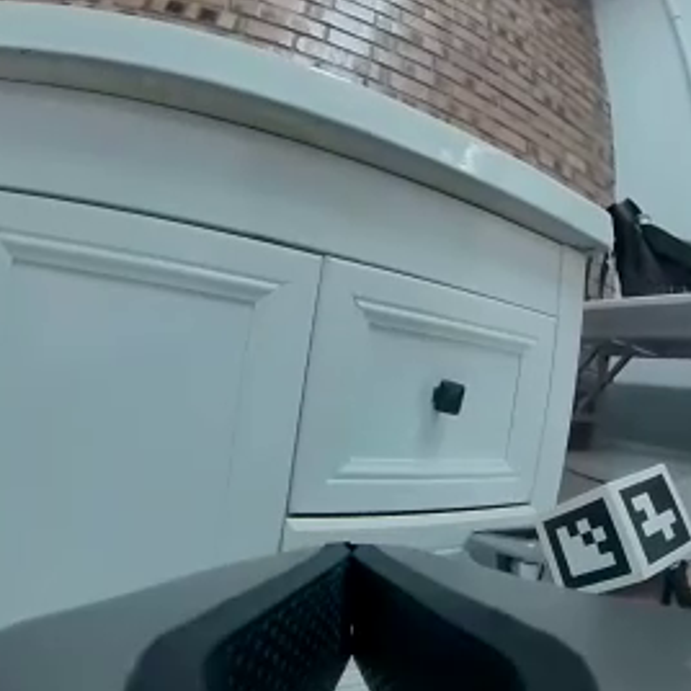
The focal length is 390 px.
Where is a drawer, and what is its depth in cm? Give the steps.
Pixel: (382, 442)
Edges: (409, 510), (442, 286)
Size in the image = √((442 − 409)² + (510 − 286)²) = 226 px
Actual size ≈ 21.7 cm
Depth = focal length × actual size / size in the image = 390 × 21.7 / 226 = 37.4 cm
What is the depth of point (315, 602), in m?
0.09
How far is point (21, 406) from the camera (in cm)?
23.6
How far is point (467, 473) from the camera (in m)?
0.38
